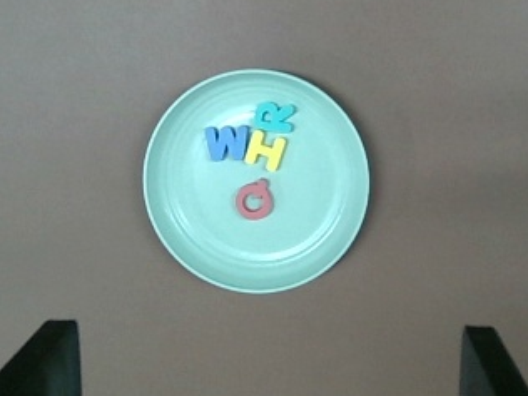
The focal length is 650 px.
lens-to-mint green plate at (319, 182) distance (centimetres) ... 59.2
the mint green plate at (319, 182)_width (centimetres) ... 20.0
